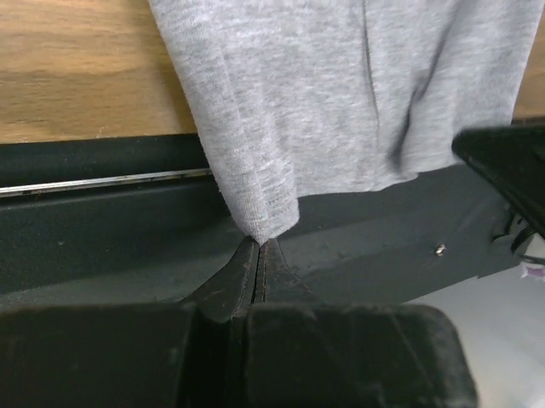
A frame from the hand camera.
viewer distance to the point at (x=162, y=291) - 0.17 metres.
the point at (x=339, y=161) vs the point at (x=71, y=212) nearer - The point at (x=71, y=212).
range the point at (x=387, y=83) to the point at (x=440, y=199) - 0.11 metres.
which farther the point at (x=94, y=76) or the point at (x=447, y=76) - The point at (x=447, y=76).
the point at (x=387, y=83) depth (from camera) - 0.16 metres.
